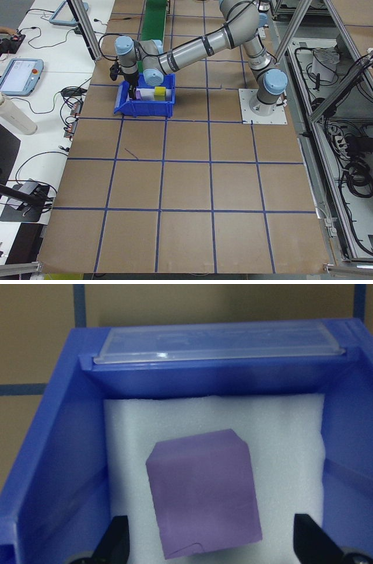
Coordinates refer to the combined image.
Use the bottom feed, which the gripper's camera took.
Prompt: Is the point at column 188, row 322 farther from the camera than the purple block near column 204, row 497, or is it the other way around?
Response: That would be the point at column 188, row 322.

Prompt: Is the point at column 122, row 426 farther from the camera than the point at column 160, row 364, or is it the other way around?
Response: That would be the point at column 122, row 426.

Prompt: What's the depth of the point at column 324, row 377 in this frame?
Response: 197 mm.

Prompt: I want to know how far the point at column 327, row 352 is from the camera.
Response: Estimated at 177 mm.

